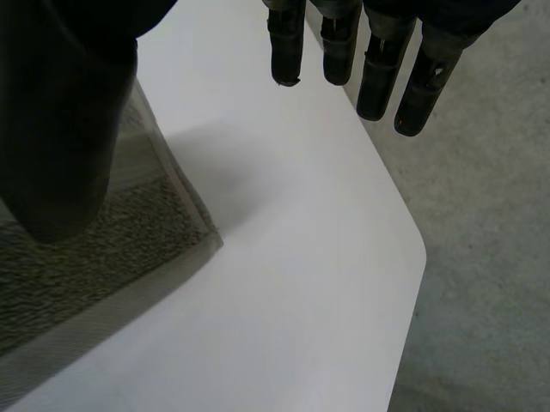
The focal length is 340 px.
Operator: What is the distance between the camera and the spot at pixel (487, 182)? No need to be exact.
Robot: 539 millimeters
Operator: Which is closer to the camera if you compare the spot at pixel (375, 154) and the spot at pixel (529, 33)?
Robot: the spot at pixel (529, 33)
Operator: The spot at pixel (510, 219) is less than 300 millimeters from camera, true?
Robot: no
Operator: Can you estimate how far the spot at pixel (375, 154) is from the spot at pixel (510, 219)? No need to be exact.
Robot: 238 millimeters
Operator: How far does the spot at pixel (467, 338) lie from the point of view of this shot? No need to be exact.
Robot: 660 millimeters
